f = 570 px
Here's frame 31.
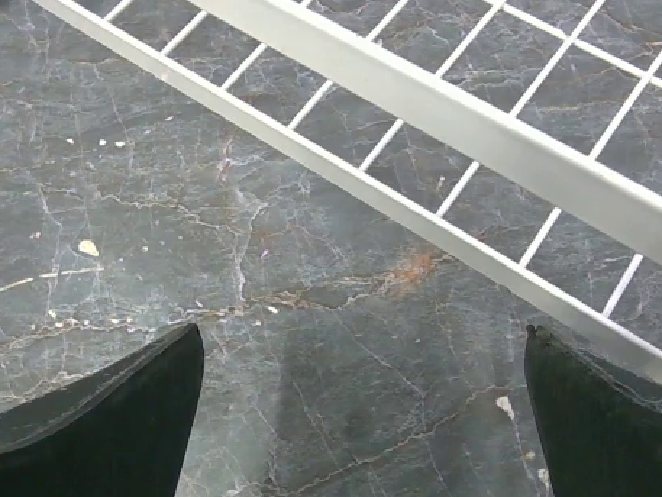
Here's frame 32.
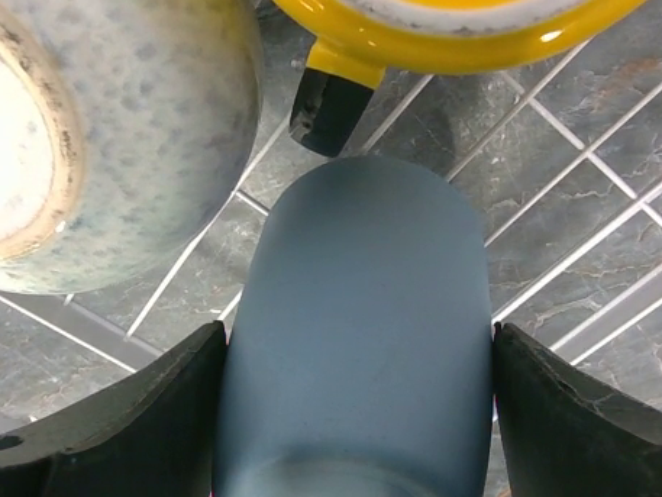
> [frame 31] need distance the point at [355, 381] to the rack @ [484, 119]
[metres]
0.116 m.
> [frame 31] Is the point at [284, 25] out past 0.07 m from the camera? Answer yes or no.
Yes.
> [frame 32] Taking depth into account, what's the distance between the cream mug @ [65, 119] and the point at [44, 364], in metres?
0.257 m.
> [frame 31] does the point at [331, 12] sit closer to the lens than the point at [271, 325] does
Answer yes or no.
No.
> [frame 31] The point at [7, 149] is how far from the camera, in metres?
0.239 m.
